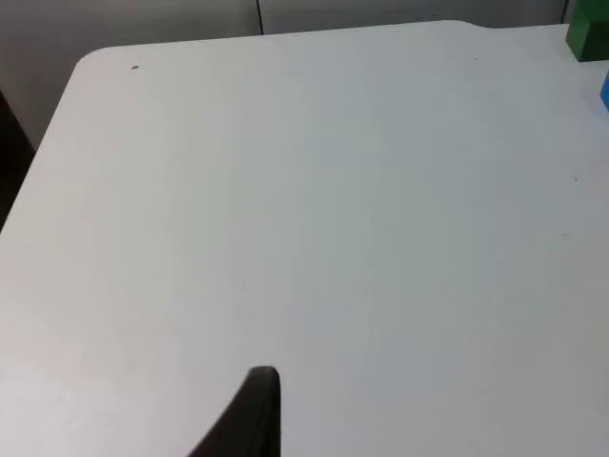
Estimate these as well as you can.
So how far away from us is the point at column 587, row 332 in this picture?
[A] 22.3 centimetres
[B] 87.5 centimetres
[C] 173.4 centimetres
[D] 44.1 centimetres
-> D
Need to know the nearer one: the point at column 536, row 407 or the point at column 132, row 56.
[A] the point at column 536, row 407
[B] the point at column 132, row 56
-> A
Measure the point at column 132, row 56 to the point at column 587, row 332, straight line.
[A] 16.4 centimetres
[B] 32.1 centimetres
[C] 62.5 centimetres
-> C
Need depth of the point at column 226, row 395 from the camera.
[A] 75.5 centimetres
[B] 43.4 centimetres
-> B
